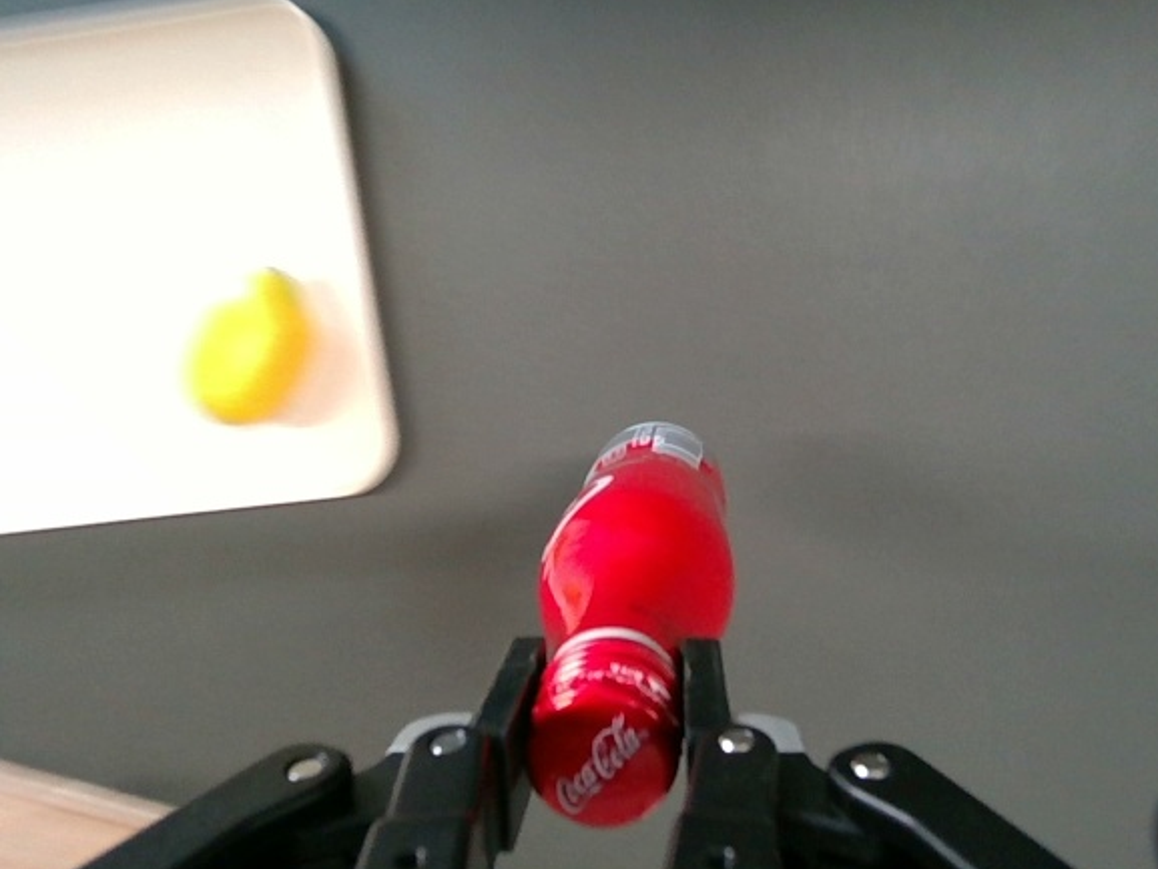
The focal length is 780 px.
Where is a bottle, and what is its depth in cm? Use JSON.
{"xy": [637, 570], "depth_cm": 16.4}
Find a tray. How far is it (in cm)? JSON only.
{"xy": [181, 275], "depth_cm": 42.5}
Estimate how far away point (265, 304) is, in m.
0.392
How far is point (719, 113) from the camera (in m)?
0.406
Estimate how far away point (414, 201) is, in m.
0.417
